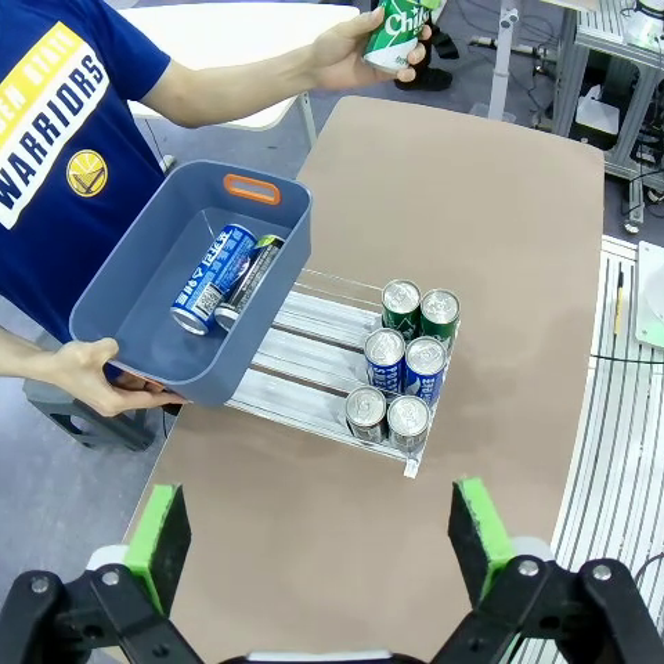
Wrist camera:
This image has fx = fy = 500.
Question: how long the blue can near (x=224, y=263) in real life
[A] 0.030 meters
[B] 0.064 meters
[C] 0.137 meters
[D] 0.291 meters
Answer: [C]

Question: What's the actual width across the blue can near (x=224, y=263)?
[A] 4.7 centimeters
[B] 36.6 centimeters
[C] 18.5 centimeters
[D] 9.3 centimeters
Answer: [A]

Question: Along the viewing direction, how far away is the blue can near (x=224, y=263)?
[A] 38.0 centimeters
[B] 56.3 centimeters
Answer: [B]

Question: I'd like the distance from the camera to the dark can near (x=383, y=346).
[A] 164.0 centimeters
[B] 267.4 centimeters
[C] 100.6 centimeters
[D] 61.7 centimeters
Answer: [D]

